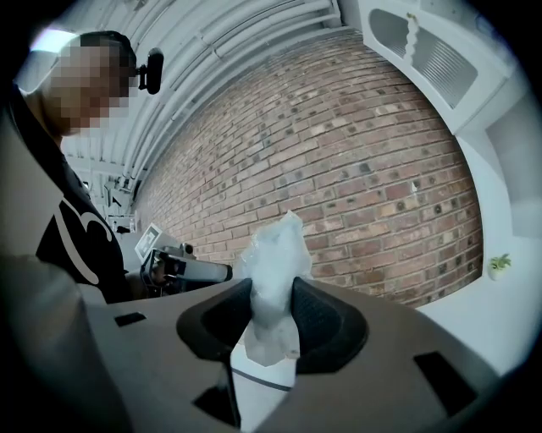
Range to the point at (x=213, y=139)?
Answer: 0.812 m
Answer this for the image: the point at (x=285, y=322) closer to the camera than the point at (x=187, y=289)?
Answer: Yes
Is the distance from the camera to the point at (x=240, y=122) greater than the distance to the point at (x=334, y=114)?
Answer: Yes
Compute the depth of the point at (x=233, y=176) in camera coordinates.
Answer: 0.699 m
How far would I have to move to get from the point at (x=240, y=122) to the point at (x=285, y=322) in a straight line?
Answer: 0.951 m
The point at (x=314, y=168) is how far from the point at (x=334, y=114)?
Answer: 0.288 m
